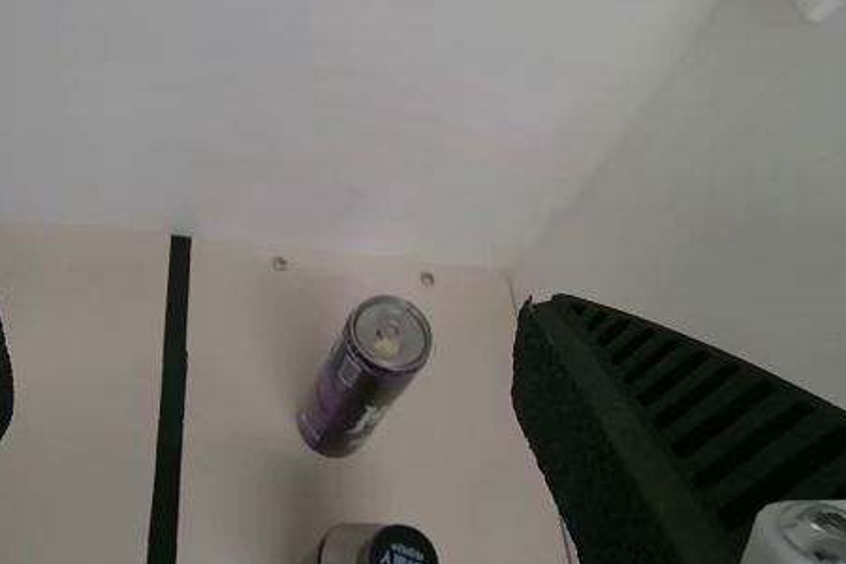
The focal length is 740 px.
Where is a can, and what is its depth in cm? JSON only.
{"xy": [382, 348], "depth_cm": 46.5}
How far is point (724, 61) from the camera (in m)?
0.474
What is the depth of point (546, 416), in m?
0.102
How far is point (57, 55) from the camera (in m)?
0.488
